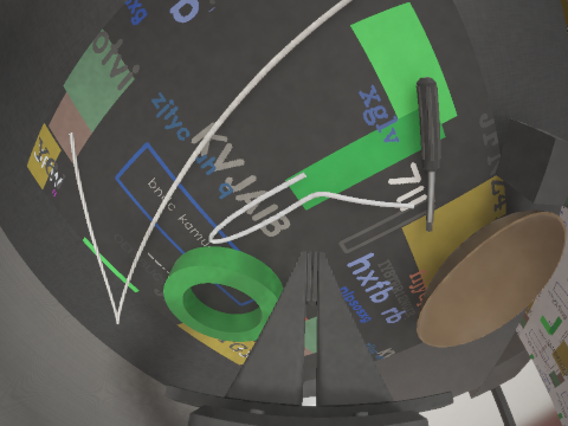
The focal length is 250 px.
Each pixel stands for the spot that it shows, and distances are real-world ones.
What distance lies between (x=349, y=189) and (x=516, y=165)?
13.7 cm

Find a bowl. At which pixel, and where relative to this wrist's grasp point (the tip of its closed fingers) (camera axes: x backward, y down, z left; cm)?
(491, 278), offset (-7.5, 5.5, -22.5)

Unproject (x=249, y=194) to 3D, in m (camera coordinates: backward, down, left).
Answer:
(-0.182, -0.013, 0.025)

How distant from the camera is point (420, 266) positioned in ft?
0.701

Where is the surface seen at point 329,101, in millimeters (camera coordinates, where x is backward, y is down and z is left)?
(-145, -69, -27)

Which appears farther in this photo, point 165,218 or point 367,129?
point 165,218

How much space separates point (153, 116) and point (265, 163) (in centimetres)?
8.8

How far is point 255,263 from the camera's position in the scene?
0.208 m

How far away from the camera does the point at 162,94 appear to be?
0.475 feet

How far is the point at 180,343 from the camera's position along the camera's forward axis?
310 millimetres

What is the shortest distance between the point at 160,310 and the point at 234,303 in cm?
10.4

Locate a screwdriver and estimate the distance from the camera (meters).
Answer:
(430, 139), 0.138 meters

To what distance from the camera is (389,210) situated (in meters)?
0.183

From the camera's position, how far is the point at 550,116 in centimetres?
12.2

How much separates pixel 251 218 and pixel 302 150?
0.212 ft

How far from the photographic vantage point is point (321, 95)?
143 mm

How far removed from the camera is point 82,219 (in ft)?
0.666
